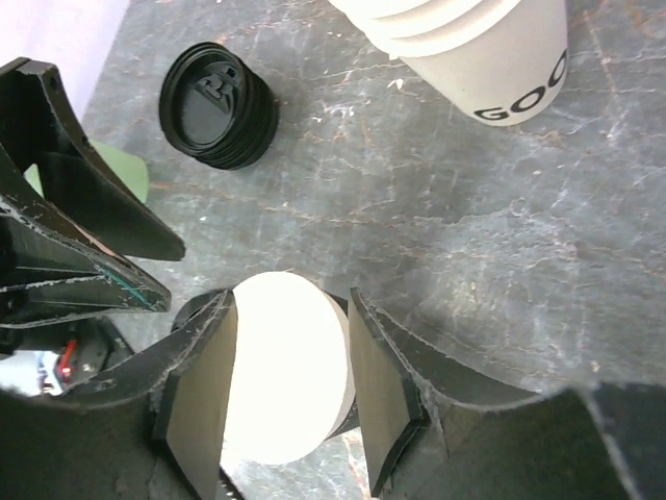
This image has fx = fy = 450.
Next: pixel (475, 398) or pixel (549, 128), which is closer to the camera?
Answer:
Pixel (475, 398).
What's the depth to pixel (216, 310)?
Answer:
4.7 in.
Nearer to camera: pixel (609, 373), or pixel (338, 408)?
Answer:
Pixel (338, 408).
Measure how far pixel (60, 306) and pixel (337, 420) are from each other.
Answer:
5.7 in.
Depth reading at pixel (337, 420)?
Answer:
7.3 in.
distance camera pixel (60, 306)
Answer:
8.3 in.
